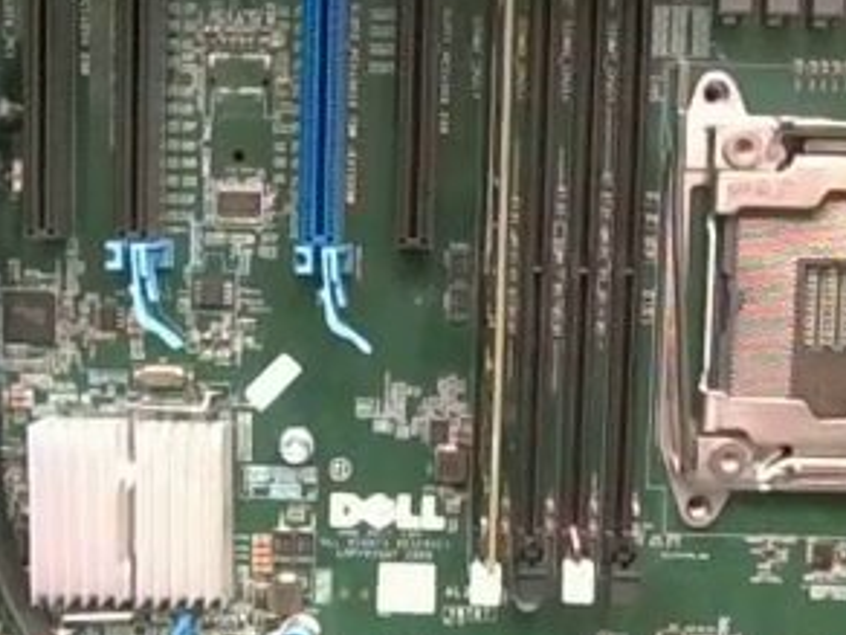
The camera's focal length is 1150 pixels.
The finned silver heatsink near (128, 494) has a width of 45 millimetres.
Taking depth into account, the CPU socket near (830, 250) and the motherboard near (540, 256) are 65 millimetres apart.
